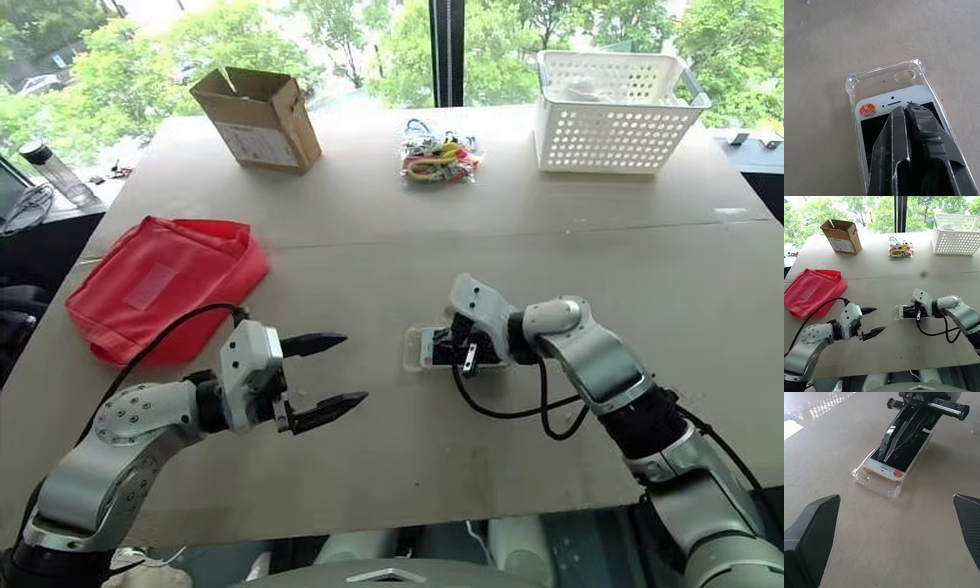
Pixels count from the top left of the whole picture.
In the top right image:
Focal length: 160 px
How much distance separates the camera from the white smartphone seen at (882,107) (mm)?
That's 106 mm.
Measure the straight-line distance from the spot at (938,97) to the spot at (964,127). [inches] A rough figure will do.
About 1 in, straight-line.
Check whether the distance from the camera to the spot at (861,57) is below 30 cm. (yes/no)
Yes.
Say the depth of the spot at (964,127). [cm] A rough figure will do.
It's 10 cm away.
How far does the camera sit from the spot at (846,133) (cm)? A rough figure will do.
Somewhere near 11 cm.
